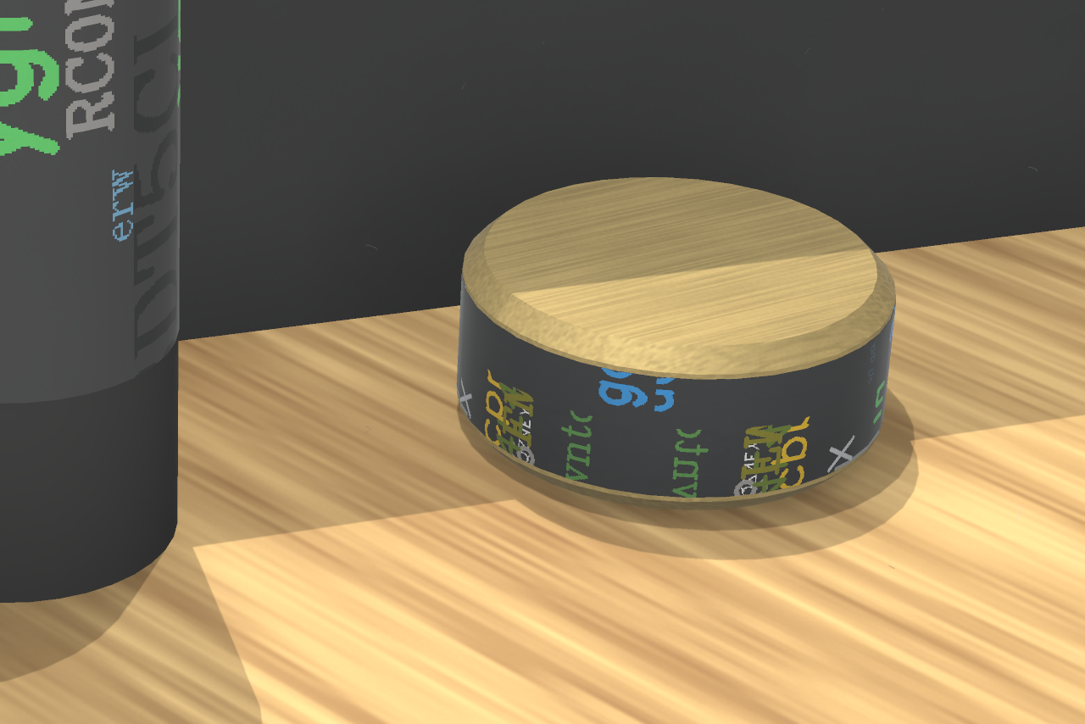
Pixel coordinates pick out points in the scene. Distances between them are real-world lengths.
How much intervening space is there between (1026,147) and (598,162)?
0.104m

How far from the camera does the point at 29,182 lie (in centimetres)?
57.6

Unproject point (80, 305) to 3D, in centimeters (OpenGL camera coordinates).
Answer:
(-7.9, 1.0, -59.0)

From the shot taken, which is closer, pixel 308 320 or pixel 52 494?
pixel 52 494

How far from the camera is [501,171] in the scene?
0.719 metres

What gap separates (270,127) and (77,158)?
11.9 centimetres

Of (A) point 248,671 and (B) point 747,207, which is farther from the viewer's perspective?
(B) point 747,207

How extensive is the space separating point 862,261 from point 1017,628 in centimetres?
8.9

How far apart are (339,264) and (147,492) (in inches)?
4.25

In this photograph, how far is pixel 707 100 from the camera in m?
0.730

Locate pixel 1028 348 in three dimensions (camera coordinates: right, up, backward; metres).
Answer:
(0.102, 0.003, -0.725)

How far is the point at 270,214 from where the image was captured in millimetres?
703

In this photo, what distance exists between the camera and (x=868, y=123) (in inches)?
29.44

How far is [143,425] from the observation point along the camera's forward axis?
61.2cm

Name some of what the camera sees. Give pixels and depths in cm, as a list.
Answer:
- can (674, 342): 64.0 cm

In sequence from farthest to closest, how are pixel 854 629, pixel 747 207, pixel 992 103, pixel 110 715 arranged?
pixel 992 103 > pixel 747 207 > pixel 854 629 > pixel 110 715

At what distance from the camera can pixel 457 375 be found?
68.3 centimetres

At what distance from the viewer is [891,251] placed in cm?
76.5
